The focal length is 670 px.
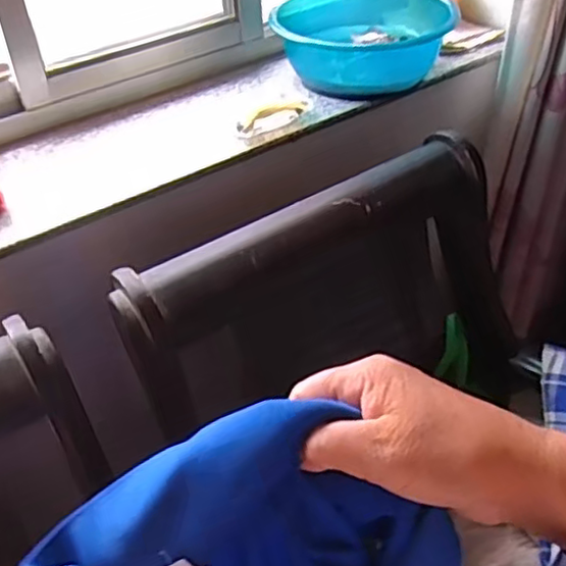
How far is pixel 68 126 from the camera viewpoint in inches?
42.38

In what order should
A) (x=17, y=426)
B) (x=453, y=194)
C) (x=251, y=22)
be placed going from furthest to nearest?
(x=251, y=22) > (x=453, y=194) > (x=17, y=426)

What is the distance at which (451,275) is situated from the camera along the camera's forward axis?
1135 mm

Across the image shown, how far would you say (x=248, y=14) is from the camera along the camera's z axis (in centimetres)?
116.6

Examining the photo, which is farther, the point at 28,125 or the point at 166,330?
the point at 28,125

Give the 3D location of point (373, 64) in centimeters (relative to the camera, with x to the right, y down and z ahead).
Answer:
(14.9, -35.8, 110.6)

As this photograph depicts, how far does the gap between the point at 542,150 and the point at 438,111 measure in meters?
0.22

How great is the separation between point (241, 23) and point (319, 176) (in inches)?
20.45

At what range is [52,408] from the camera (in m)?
0.76

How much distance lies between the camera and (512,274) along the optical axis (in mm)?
1406

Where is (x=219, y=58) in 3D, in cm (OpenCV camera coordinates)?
(-11.1, -39.4, 118.3)

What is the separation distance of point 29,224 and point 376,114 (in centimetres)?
84.9

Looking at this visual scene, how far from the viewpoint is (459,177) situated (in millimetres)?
1045

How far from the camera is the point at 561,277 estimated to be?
1.40 metres

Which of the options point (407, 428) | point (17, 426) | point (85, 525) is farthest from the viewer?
point (17, 426)

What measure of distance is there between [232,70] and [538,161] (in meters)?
0.60

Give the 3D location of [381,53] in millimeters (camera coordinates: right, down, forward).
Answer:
(165, -383, 1127)

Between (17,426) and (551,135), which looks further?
(551,135)

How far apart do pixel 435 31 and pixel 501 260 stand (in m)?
0.50

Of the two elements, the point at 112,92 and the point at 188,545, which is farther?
the point at 112,92

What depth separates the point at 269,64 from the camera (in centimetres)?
121.8

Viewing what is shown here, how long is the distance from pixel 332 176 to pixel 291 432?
4.435ft

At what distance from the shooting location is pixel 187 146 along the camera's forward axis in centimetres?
102.3
